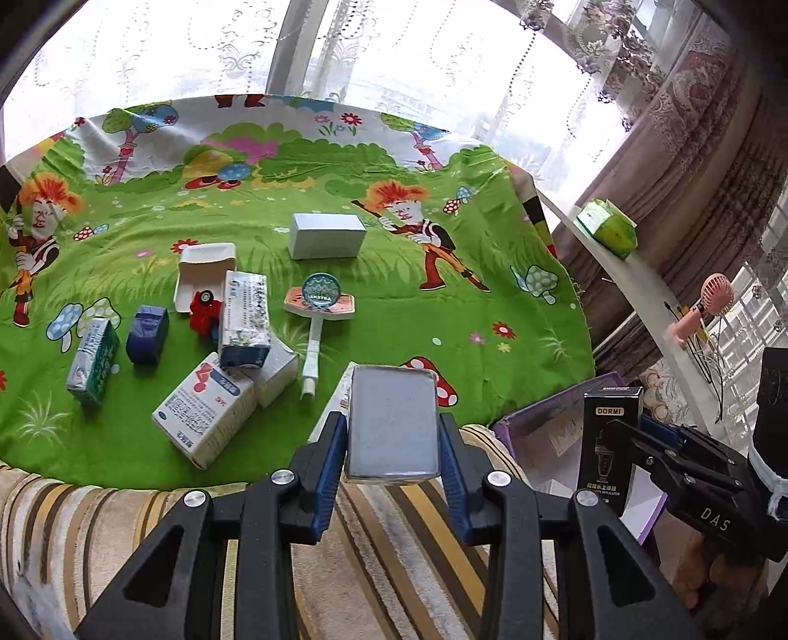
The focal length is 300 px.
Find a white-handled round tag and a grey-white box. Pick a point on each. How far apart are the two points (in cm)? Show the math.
White-handled round tag: at (320, 301), depth: about 26.0 cm
Grey-white box: at (392, 424), depth: about 10.5 cm
Gap in the image plane: about 8.8 cm
Depth gap = 26.0 - 10.5 = 15.5 cm
Distance = sqrt(gap in the image plane^2 + depth gap^2) = sqrt(8.8^2 + 15.5^2) = 17.8 cm
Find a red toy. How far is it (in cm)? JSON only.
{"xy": [205, 310], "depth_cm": 21.7}
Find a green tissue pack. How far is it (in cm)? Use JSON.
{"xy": [608, 227], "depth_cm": 49.4}
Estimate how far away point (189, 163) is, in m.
0.366
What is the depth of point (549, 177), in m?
0.709
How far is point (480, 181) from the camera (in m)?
0.477
